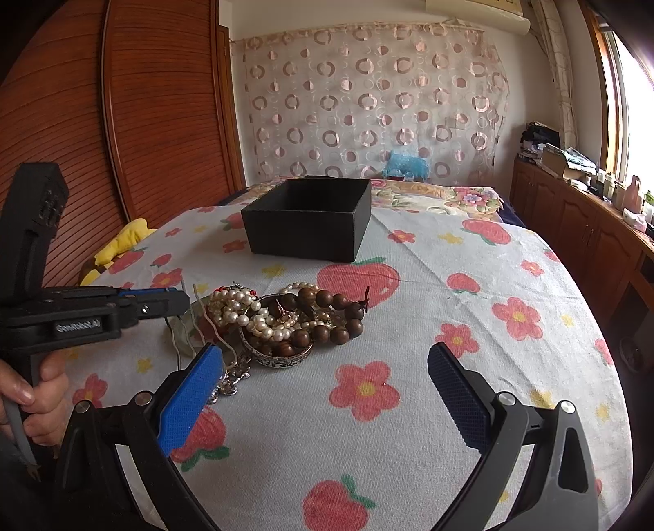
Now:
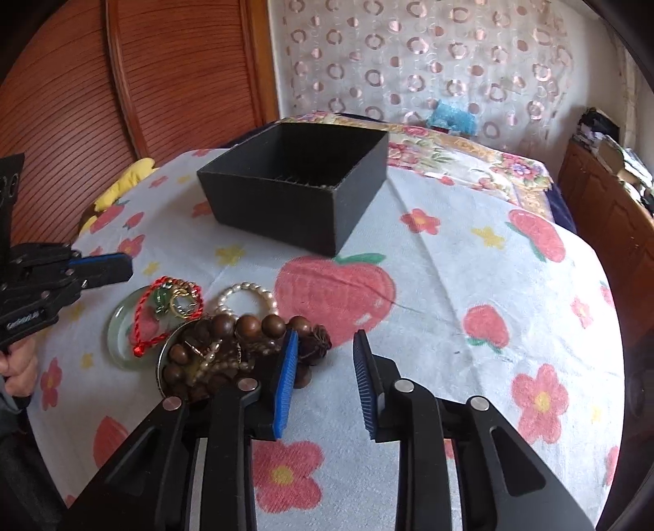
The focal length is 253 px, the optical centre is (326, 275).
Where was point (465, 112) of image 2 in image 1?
[416, 158]
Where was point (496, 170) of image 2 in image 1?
[450, 204]
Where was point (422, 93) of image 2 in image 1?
[375, 147]
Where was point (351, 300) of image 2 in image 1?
[373, 283]
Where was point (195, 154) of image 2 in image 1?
[200, 211]
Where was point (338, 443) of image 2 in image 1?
[396, 357]
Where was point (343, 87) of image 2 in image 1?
[302, 150]
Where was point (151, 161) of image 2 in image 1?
[145, 222]
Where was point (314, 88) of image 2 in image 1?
[276, 153]
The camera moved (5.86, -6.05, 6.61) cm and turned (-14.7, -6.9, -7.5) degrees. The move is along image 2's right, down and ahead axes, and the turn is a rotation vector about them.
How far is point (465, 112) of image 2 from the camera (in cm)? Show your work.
Match in image 1: (416, 158)
Lens distortion: too large to triangulate
Depth by eye ≈ 136.7 cm
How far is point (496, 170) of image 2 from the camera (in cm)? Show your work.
Match in image 1: (450, 204)
Lens distortion: too large to triangulate
Depth by eye ≈ 86.1 cm
